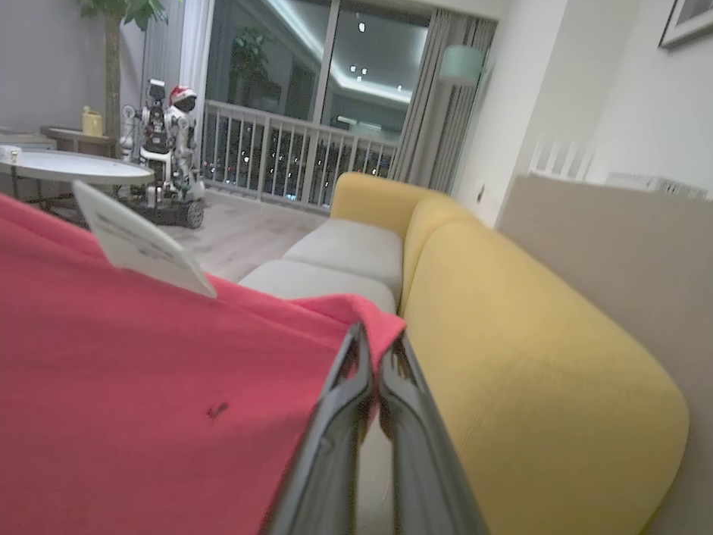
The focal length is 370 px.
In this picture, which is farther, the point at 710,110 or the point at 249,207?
the point at 249,207

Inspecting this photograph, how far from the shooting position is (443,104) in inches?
139.61

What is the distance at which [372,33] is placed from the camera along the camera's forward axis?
378.5 cm

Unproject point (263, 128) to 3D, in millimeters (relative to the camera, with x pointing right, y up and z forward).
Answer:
(-969, 1445, 4063)

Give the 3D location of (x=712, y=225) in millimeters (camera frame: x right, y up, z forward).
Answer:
(541, 66, 539)

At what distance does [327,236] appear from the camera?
2203mm

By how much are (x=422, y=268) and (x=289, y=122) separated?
3.129m

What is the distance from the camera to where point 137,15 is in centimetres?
298.3

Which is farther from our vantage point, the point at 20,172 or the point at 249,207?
the point at 249,207

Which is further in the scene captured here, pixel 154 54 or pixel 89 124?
pixel 154 54

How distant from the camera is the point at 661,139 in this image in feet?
3.721

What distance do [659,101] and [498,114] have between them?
4.020 ft

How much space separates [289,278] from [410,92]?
10.381 feet

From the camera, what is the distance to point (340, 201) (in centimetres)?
291.4

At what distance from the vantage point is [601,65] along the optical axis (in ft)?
4.999

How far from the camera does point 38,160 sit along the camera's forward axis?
6.631 ft

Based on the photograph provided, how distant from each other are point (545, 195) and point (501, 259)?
1.853 feet
